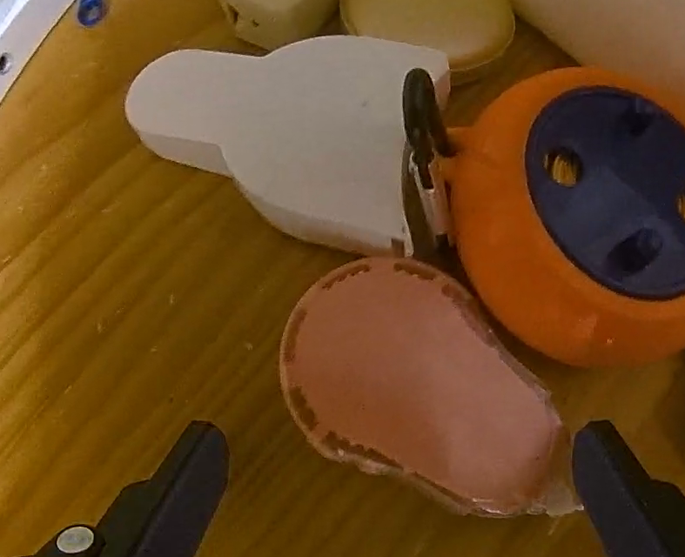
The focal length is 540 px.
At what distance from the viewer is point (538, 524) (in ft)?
0.387

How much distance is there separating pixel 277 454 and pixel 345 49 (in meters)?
0.102

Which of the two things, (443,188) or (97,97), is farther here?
(97,97)

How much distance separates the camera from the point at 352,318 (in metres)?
0.115

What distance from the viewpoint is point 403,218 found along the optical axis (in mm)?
114

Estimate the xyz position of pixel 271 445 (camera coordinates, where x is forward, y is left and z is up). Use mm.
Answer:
(124, 17, -40)

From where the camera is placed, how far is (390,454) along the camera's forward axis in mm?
108

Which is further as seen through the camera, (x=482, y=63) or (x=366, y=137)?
(x=482, y=63)

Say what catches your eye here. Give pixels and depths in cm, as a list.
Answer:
- white rabbit-shaped case (298, 142): 12.2 cm
- pink oval case (420, 385): 11.2 cm
- cream round compact (429, 3): 14.2 cm

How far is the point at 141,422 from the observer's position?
12.5cm

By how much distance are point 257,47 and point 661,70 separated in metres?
0.121

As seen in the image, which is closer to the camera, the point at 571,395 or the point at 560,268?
the point at 560,268

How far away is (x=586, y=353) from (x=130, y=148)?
0.134 m

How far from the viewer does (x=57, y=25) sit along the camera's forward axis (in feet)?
0.528

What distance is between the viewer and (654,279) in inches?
3.92

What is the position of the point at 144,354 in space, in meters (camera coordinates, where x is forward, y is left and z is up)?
(0.130, 0.051, -0.019)

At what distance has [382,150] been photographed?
4.68 inches

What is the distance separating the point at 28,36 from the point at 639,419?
228 millimetres
